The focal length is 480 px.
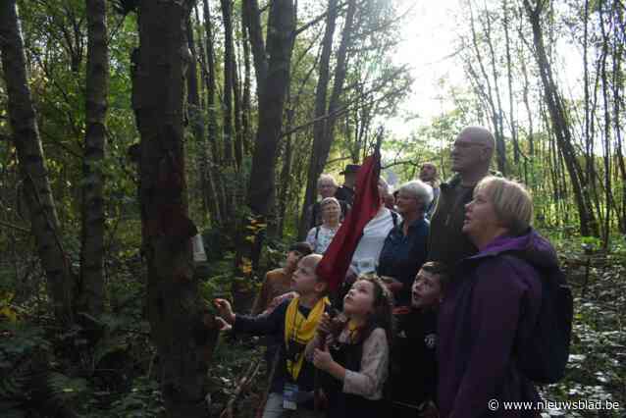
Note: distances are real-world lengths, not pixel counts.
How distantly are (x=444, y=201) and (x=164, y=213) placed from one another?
229cm

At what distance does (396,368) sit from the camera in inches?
111

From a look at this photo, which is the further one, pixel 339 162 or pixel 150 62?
pixel 339 162

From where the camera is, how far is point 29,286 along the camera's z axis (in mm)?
5688

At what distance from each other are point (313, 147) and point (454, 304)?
7.01 m

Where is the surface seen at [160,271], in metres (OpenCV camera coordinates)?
(-0.59, 0.24, 1.84)

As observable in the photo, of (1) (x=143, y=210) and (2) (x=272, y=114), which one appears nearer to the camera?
(1) (x=143, y=210)

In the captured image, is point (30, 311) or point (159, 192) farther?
point (30, 311)

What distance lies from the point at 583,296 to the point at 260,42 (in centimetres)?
634

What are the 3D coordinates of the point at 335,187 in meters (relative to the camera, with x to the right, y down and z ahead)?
(0.30, -0.29, 6.44)

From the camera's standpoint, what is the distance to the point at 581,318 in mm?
6125

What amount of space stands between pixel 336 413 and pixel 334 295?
3.00 feet

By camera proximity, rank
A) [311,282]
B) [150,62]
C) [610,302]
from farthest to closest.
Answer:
[610,302] > [311,282] > [150,62]

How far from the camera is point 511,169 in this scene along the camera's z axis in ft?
70.7

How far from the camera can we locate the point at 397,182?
50.4 meters

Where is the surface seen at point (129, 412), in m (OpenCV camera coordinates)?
(-1.36, 1.50, 3.50)

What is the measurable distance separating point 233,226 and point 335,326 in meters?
4.98

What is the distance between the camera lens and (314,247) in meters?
5.12

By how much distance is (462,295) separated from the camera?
2135 mm

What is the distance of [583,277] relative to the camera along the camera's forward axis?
9102 mm

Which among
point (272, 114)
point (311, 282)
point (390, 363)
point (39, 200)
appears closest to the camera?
point (390, 363)

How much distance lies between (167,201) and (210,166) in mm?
7363

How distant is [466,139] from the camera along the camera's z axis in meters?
3.46
